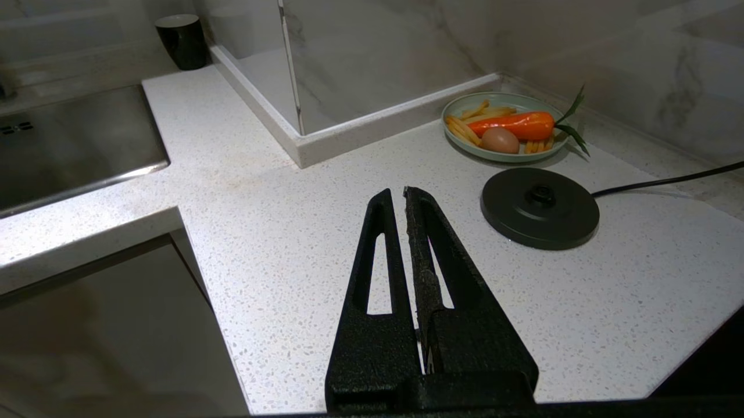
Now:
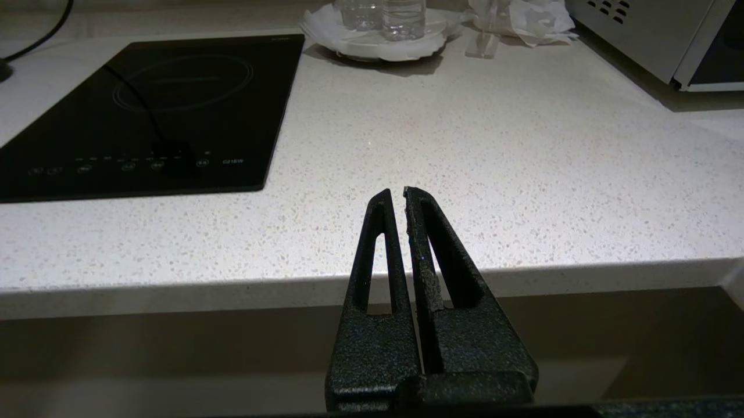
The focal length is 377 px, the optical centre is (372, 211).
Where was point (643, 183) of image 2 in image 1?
out of view
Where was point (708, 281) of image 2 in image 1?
out of view
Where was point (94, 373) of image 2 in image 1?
out of view
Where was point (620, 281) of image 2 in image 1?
out of view
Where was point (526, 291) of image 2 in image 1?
out of view
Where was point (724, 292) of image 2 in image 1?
out of view
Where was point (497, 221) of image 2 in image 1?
out of view
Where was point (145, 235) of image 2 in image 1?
out of view
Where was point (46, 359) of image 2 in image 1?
out of view
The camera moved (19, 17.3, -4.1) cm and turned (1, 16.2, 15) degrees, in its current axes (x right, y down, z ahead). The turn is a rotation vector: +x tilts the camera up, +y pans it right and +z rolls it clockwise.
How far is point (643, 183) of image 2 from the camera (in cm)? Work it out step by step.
Same point in image 1: out of view, so can't triangulate
Estimated depth ~ 35.0 cm
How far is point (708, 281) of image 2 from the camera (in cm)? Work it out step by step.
Same point in image 1: out of view, so can't triangulate
Estimated depth ~ 30.0 cm
